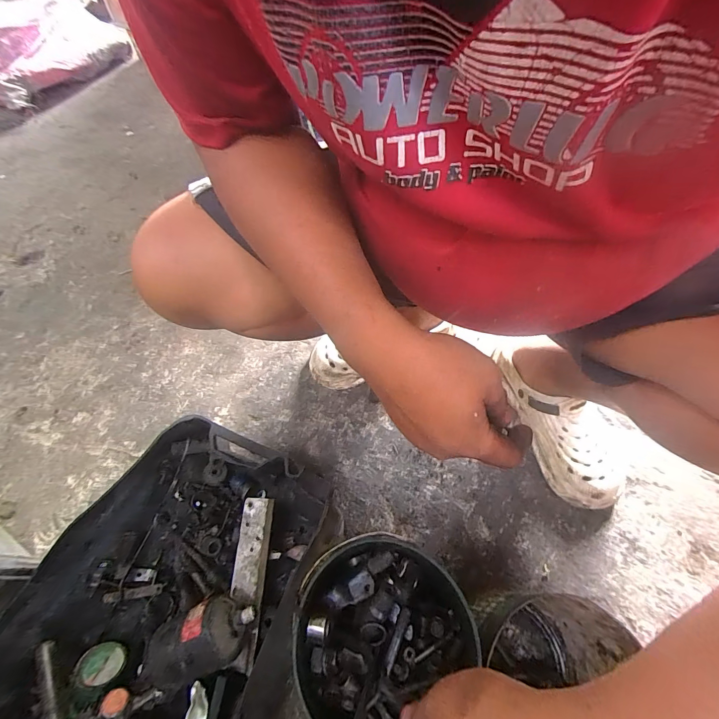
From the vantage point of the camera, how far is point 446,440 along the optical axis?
0.26 metres

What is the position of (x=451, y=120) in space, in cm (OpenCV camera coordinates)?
(4.9, -12.8, 19.2)

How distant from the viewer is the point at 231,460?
0.57 m

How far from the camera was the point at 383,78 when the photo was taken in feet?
0.57

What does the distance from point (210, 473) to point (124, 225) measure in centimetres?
83.8

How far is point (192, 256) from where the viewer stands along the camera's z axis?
0.35 meters

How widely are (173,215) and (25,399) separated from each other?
0.56 m

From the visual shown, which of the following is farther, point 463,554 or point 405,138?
point 463,554

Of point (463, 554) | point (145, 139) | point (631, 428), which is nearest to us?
point (463, 554)

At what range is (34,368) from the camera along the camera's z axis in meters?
0.71

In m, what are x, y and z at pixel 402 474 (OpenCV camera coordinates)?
(0.074, 0.195, 0.609)

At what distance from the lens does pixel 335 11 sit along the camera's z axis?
6.10 inches

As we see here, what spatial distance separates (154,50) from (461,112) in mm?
219

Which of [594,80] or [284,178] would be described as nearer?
[594,80]

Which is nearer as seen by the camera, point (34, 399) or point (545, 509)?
point (545, 509)

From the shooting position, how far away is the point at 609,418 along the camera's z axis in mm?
647

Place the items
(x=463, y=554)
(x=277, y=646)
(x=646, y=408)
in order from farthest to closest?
(x=463, y=554)
(x=277, y=646)
(x=646, y=408)

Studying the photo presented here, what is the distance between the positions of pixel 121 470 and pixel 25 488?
5.88 inches

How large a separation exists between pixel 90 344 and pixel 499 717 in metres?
0.87

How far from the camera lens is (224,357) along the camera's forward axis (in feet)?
2.43

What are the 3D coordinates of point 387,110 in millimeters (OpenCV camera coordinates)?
(14, -127, 183)

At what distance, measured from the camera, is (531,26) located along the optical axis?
0.447ft

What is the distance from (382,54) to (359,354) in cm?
17.2
